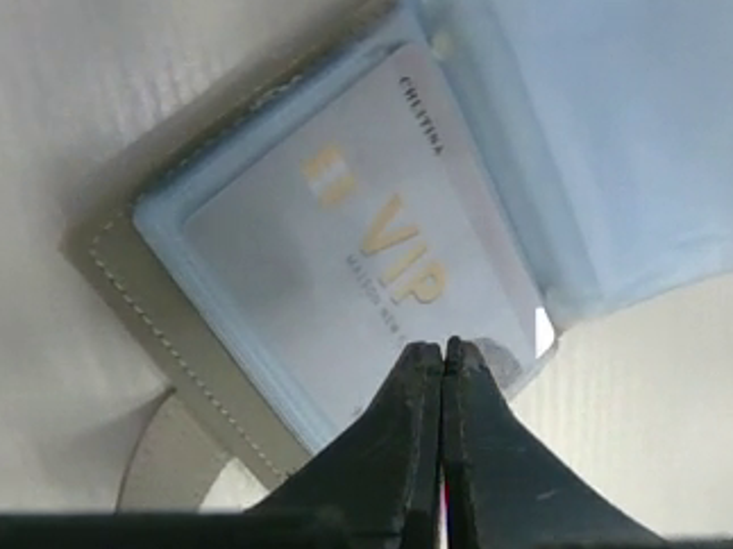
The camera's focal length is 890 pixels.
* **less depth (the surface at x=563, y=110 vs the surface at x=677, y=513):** The surface at x=563, y=110
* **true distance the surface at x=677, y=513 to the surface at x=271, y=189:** 211 mm
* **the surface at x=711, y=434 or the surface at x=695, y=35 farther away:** The surface at x=711, y=434
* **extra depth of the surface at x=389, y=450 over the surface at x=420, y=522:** 21 mm
